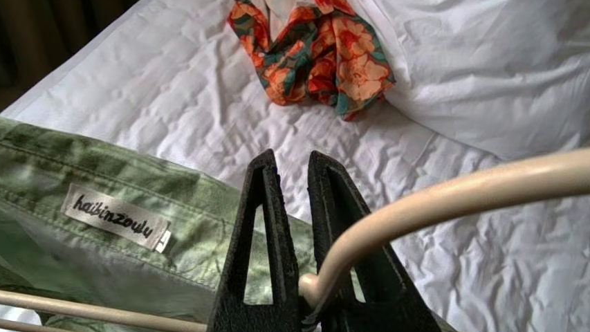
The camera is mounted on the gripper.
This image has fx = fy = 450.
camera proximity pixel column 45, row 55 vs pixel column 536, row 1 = pixel column 536, row 1
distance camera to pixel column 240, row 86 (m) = 0.883
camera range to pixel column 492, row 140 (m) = 0.852
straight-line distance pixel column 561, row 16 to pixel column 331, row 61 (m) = 0.373
